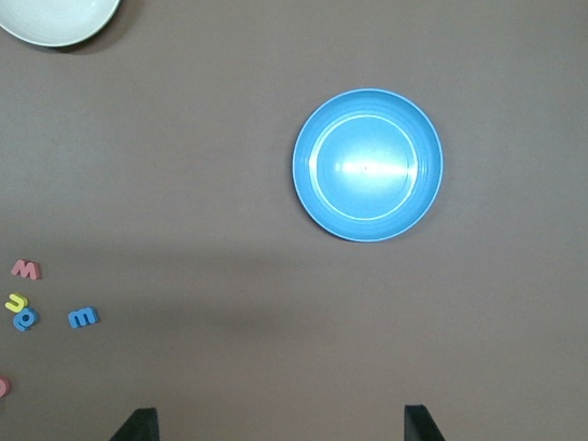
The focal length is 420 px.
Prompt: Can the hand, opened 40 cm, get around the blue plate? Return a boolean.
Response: true

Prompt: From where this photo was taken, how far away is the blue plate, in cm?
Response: 56.0

